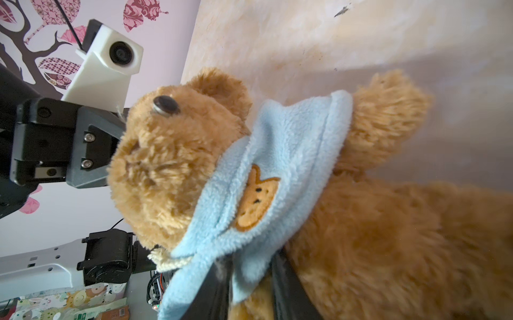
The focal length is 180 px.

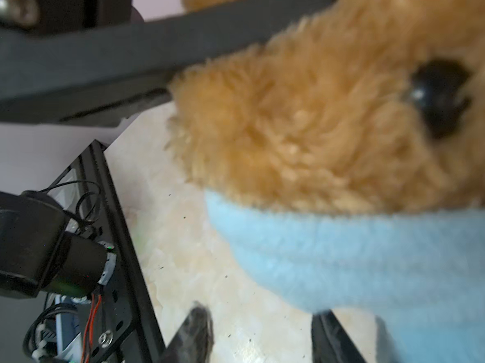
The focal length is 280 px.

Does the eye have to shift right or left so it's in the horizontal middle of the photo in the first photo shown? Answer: Right
